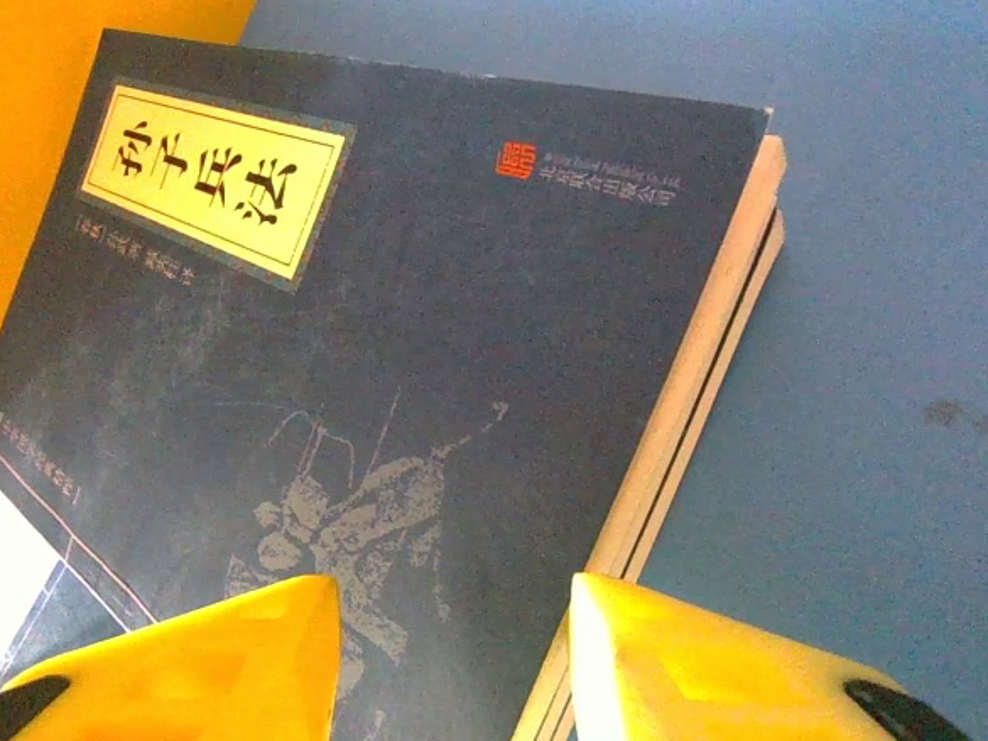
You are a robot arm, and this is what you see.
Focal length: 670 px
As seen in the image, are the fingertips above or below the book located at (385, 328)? Below
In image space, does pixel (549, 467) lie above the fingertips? Yes
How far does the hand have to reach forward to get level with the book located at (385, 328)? 3.9 cm
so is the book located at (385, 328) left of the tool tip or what Yes
